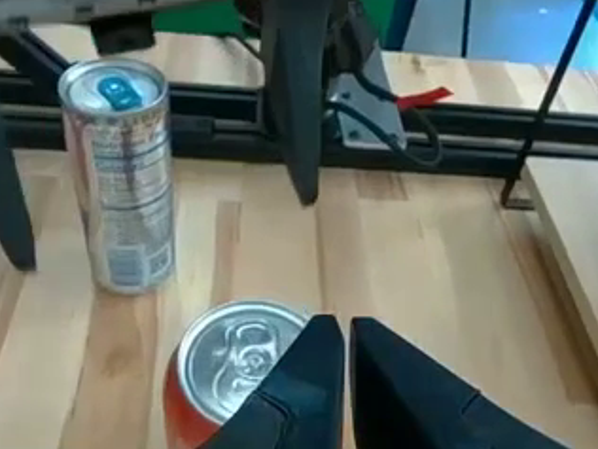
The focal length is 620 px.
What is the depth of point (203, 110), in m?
0.493
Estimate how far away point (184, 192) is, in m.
0.448
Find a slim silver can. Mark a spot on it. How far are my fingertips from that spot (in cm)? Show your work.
Where the fingertips would meet: pixel (357, 347), depth ~ 10.9 cm
Slim silver can: pixel (118, 173), depth ~ 30.9 cm
Forward = object depth - fingertip depth = 30.9 - 10.9 = 20.0 cm
Right of the fingertips ~ -10.1 cm
Down from the fingertips ~ -5.3 cm
Total distance = sqrt(forward**2 + right**2 + down**2) = sqrt(20.0**2 + (-10.1)**2 + (-5.3)**2) = 23.0 cm
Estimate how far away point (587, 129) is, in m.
0.533
